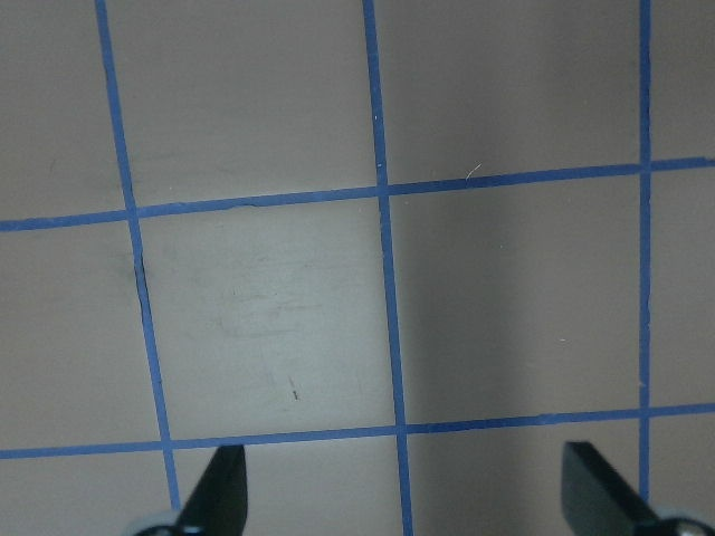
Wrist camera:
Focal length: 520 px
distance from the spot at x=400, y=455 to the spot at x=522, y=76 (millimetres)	381
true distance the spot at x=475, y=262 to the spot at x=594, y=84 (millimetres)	192
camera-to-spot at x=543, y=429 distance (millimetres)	515
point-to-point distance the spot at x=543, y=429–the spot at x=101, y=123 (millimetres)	518
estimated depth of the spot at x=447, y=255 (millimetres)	491
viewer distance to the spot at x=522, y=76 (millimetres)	463
